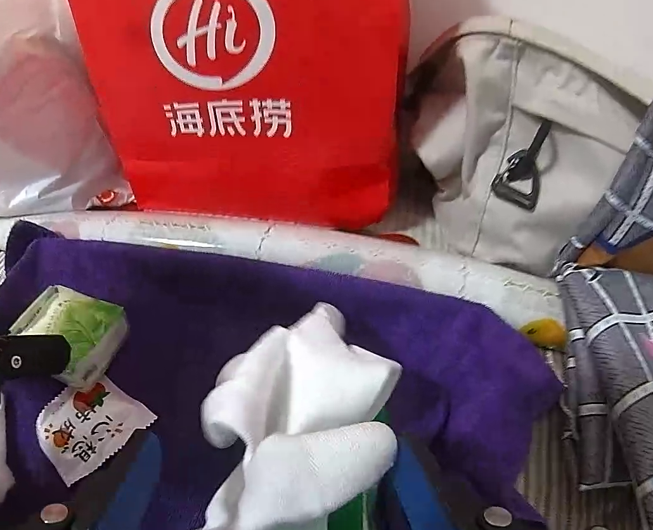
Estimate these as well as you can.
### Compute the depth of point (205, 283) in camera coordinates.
The camera is 0.232 m from point (205, 283).

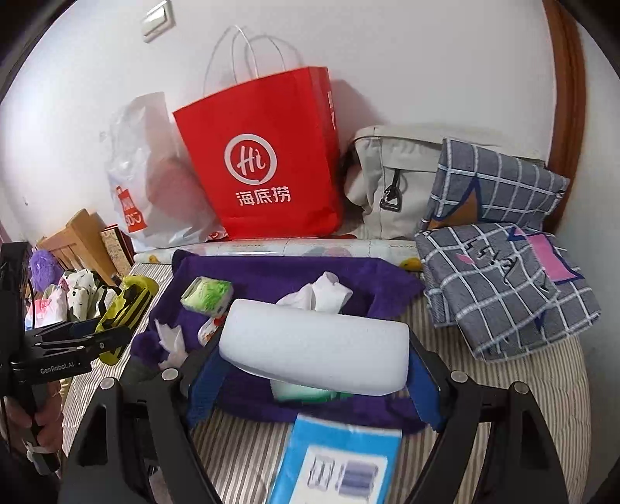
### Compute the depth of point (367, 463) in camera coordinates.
The camera is 0.130 m from point (367, 463).

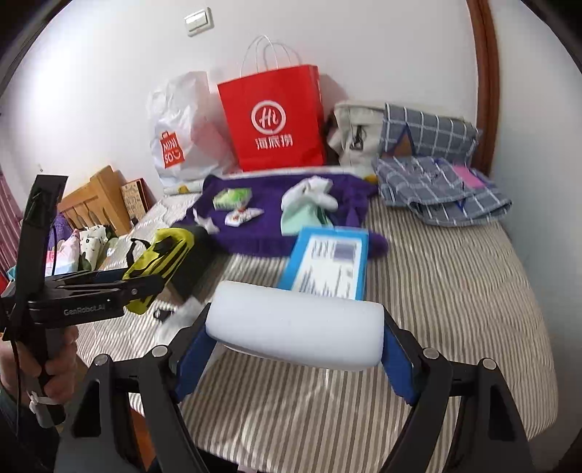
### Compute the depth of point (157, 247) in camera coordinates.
The camera is 0.200 m from point (157, 247).

